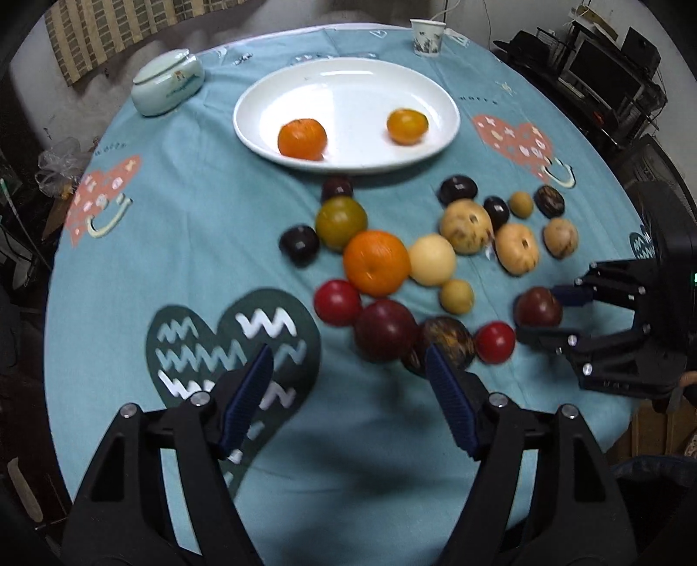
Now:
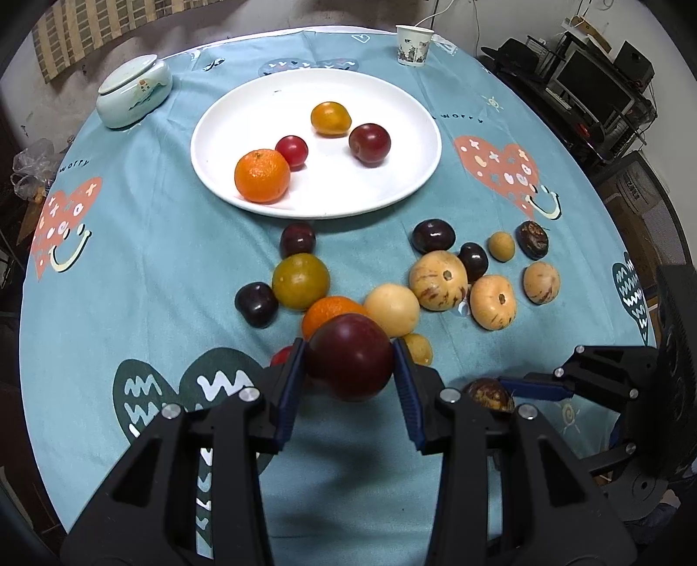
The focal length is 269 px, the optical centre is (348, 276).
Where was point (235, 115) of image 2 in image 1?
[271, 98]
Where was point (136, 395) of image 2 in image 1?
[170, 340]
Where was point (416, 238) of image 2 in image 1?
[443, 192]
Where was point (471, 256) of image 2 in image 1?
[494, 207]
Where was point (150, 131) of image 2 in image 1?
[188, 115]
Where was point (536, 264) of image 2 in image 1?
[554, 220]
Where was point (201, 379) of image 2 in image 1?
[241, 317]
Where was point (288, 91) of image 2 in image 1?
[317, 78]
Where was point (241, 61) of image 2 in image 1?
[268, 56]
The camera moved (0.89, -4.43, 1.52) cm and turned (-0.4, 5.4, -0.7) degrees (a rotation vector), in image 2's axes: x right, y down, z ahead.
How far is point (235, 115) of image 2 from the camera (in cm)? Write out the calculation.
In image 1: (271, 98)
Lens distortion: too large to triangulate
Depth ≈ 25.2 cm
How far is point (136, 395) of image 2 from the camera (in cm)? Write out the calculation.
In image 1: (170, 340)
Lens distortion: too large to triangulate
Depth ≈ 14.1 cm
